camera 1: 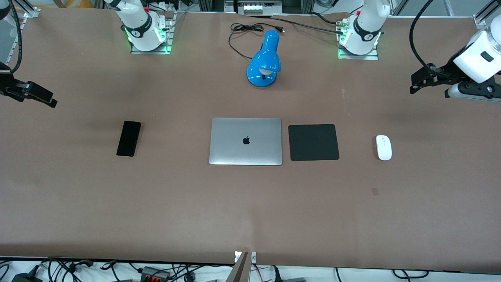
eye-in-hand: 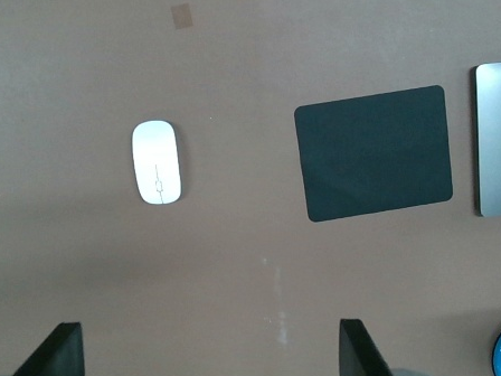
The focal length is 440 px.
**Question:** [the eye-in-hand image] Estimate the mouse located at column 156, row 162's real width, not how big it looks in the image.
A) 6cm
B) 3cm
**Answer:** A

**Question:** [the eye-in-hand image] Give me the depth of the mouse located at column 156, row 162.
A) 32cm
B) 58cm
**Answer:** B

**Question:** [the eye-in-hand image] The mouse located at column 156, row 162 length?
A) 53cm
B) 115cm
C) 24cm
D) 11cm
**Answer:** D

